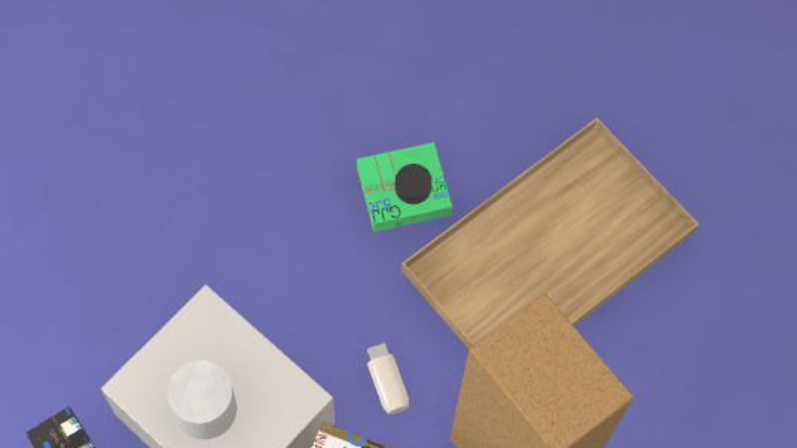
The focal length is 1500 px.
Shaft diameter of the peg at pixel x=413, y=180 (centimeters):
2.9cm
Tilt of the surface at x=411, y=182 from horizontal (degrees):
0°
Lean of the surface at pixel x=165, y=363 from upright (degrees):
90°
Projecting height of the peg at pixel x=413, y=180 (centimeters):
1.3cm
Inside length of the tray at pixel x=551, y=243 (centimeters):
19.6cm
